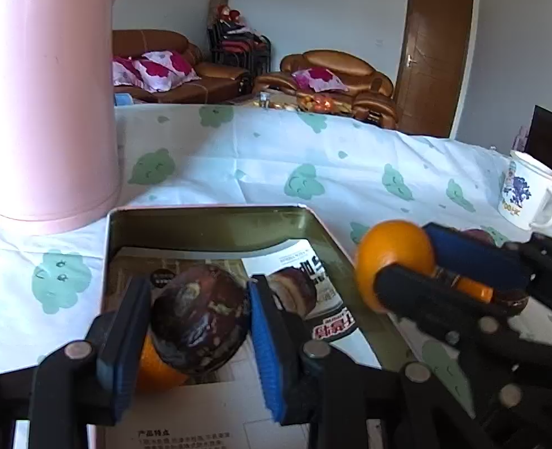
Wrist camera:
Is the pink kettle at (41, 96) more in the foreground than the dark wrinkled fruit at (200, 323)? No.
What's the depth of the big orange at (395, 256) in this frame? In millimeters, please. Approximately 131mm.
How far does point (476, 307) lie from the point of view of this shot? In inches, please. Approximately 3.9in.
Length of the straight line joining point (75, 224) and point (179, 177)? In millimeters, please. Approximately 136mm.
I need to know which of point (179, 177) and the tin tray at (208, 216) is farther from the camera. Point (179, 177).
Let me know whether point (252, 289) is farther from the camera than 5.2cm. Yes.
